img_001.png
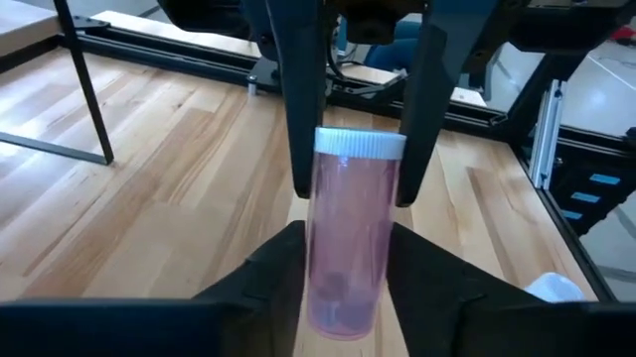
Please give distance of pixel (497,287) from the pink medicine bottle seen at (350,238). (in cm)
4.1 centimetres.
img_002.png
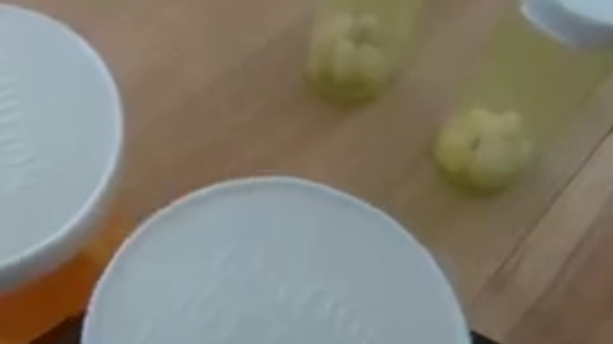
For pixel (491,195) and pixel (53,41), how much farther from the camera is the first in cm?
7.8 centimetres.
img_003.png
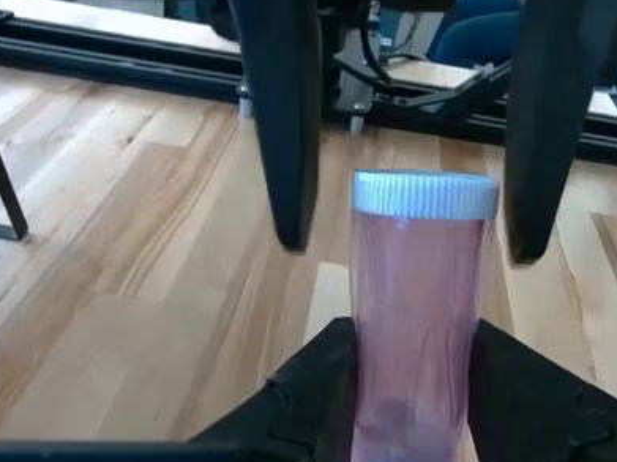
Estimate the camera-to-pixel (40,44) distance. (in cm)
56.3 centimetres.
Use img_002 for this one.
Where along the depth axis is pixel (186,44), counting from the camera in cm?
19.0 centimetres.
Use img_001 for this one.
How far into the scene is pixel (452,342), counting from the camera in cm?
6.4 centimetres.
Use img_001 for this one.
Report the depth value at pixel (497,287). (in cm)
6.4 centimetres.
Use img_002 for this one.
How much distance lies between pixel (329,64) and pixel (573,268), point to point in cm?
20.8 centimetres.
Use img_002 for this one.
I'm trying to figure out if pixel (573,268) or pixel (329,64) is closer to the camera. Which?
Pixel (329,64).
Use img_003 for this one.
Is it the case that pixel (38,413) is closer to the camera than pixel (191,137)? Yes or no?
Yes.
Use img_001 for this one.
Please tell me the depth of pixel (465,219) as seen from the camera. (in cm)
37.1 centimetres.
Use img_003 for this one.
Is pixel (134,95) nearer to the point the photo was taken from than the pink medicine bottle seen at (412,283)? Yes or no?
No.
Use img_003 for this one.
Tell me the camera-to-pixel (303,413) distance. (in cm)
6.4 centimetres.
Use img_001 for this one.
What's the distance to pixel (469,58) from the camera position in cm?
10.3 centimetres.
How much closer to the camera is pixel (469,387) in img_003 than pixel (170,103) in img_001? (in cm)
35.0 centimetres.
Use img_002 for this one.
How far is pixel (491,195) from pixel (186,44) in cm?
8.5 centimetres.
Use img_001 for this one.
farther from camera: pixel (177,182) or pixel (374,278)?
Pixel (177,182).
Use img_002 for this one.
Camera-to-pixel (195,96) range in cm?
18.2 centimetres.
